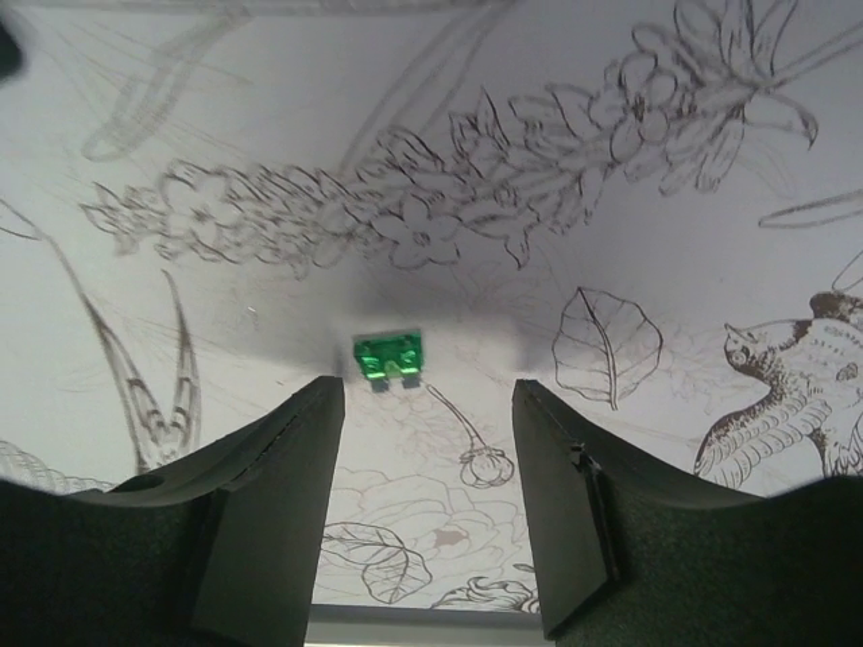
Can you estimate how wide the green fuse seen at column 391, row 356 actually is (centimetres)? My estimate is 1.8 cm.
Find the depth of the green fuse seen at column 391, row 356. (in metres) I'd estimate 0.150 m.
